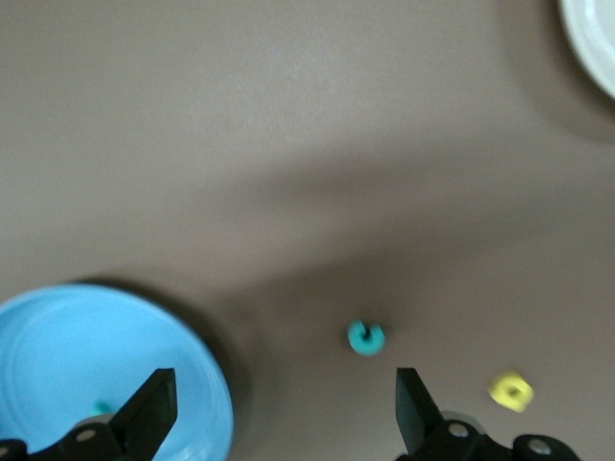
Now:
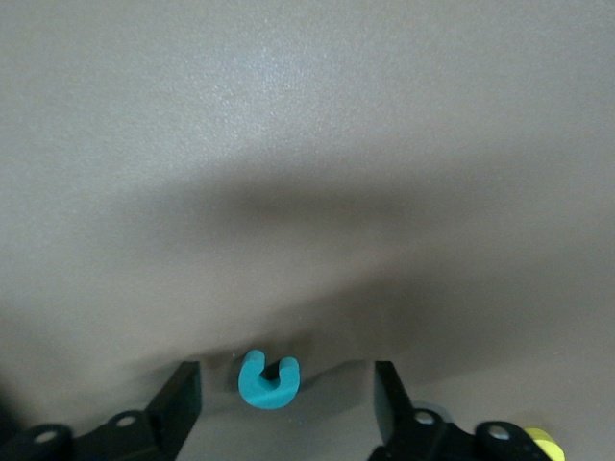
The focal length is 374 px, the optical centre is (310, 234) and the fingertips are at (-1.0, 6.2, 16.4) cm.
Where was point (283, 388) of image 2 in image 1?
[374, 343]
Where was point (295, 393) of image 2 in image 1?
[381, 346]
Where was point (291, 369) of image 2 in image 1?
[378, 331]
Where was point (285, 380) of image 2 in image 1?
[376, 338]
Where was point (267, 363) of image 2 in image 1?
[364, 329]
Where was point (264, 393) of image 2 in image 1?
[364, 345]
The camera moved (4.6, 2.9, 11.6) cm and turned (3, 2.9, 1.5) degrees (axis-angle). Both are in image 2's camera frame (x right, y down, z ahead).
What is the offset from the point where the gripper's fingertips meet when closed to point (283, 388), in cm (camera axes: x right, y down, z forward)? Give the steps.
Match in image 1: (374, 343)
Lens distortion: small
Without the rotation = (374, 343) rotated by (-3, -2.9, -1.5) degrees = (359, 362)
Parallax in x = 359 - 283 = 76 px
Pixels from centre = 359 - 310 = 49 px
Depth = (focal length × move right - pixels from centre × move ahead) / parallax = (374 × 4.6 - 49 × 11.6) / 76 = (1720.4 - 568.4) / 76 = 1152 / 76 = 15.2 cm
Right of the camera = (x - centre x) × depth / focal length = (283 - 310) × 15.2 / 374 = -1.1 cm
Down from the camera = (y - centre y) × depth / focal length = (388 - 234) × 15.2 / 374 = 6.3 cm
From the fingertips = (right, down, depth) - fingertips = (-1.1, 6.3, 15.2) - (-1.0, 6.2, 16.4) = (-0.1, 0.1, -1.2) cm
Is that point where the fingertips would close? yes
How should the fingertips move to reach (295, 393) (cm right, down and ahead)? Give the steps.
Match in image 1: (381, 346)
Lens distortion: small
Without the rotation = (381, 346) rotated by (-3, -2.9, -1.5) degrees = (366, 365)
Parallax in x = 366 - 295 = 71 px
Pixels from centre = 366 - 310 = 56 px
Depth = (focal length × move right - pixels from centre × move ahead) / parallax = (374 × 4.6 - 56 × 11.6) / 71 = (1720.4 - 649.6) / 71 = 1070.8 / 71 = 15.1 cm
Right of the camera = (x - centre x) × depth / focal length = (295 - 310) × 15.1 / 374 = -0.6 cm
Down from the camera = (y - centre y) × depth / focal length = (393 - 234) × 15.1 / 374 = 6.4 cm
From the fingertips = (right, down, depth) - fingertips = (-0.6, 6.4, 15.1) - (-1.0, 6.2, 16.4) = (0.4, 0.2, -1.3) cm
Is that point where the fingertips would close? yes
